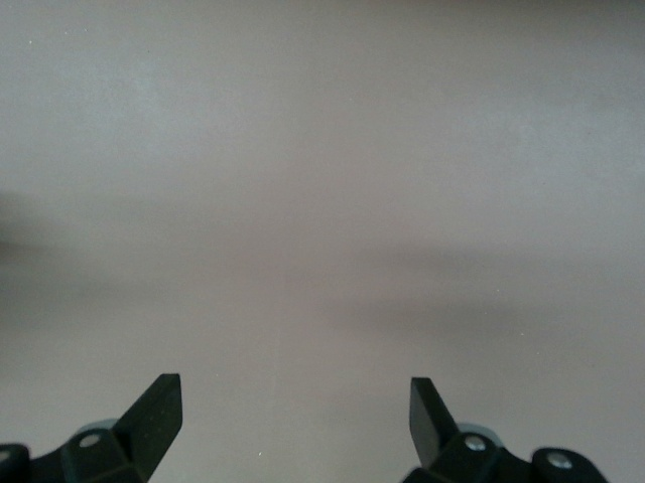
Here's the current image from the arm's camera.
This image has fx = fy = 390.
the point at (492, 366) observed depth	22.5 inches
distance camera to the point at (430, 183)	20.3 inches
the point at (360, 207) depth value	20.3 inches
